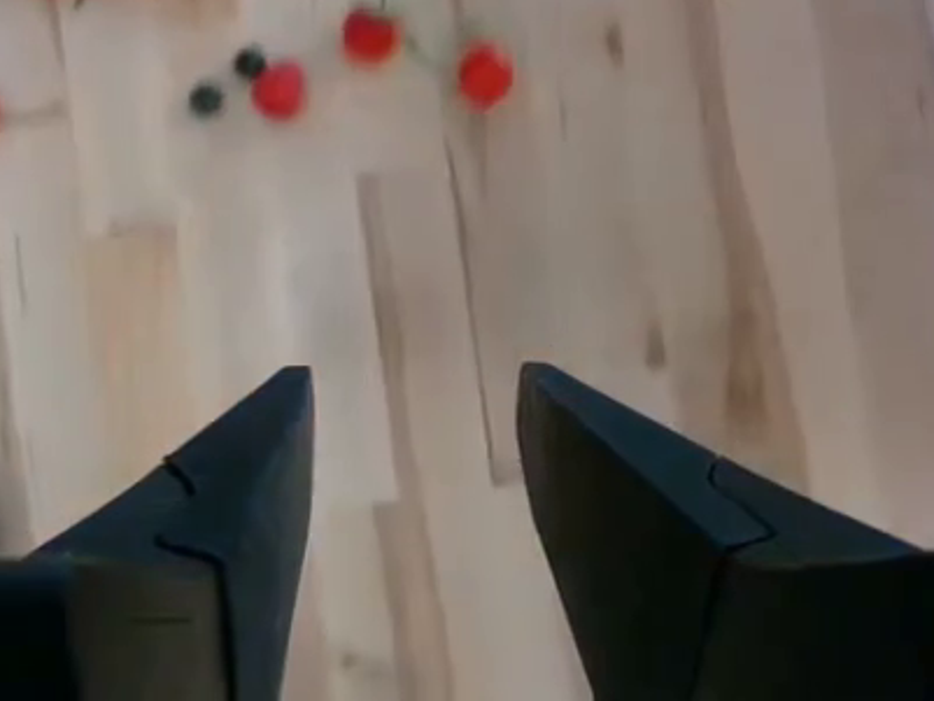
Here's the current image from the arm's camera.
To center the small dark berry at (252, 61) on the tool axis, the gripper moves 6.0 centimeters left and 2.8 centimeters up.
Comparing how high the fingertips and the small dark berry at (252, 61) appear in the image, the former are lower.
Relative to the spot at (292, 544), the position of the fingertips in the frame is higher.
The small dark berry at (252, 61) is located 27.2 centimeters from the end effector's fingertips.
